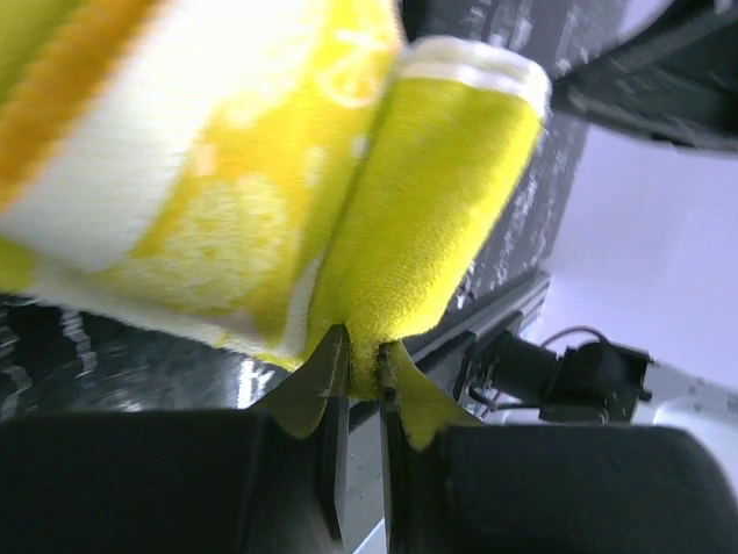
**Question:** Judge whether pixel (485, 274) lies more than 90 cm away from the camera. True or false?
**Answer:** false

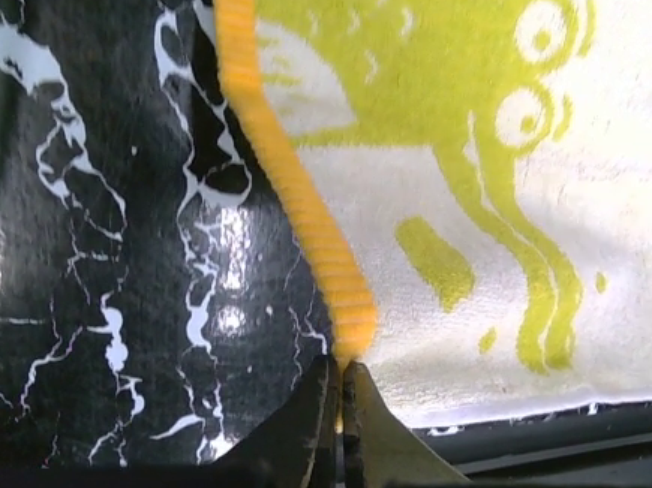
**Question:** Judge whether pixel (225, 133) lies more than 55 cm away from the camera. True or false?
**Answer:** false

